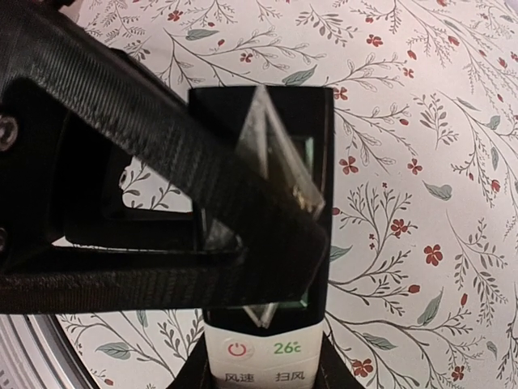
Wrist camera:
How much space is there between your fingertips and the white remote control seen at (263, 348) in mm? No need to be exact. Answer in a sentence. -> The gap between the jaw tips and the white remote control seen at (263, 348) is about 40 millimetres.
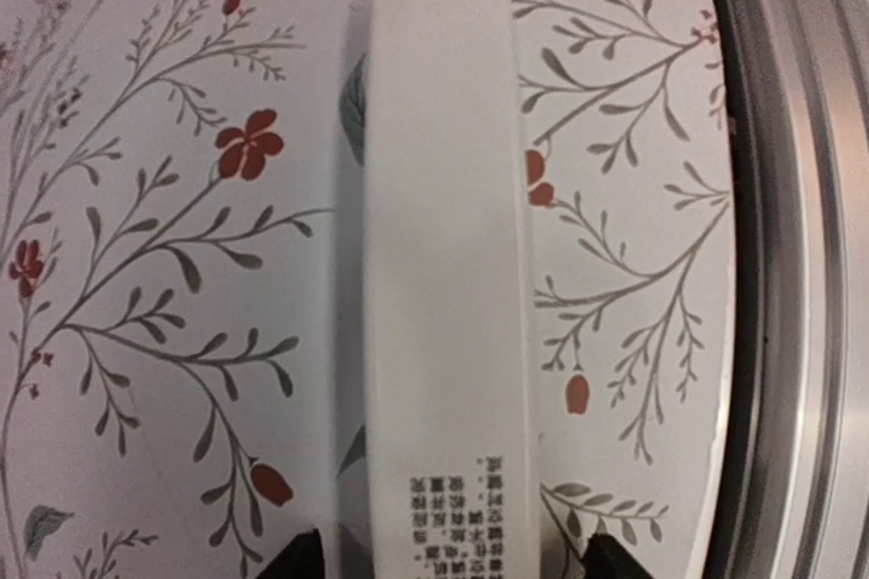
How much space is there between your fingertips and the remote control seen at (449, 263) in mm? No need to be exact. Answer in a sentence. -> The gap between the jaw tips and the remote control seen at (449, 263) is about 61 millimetres.
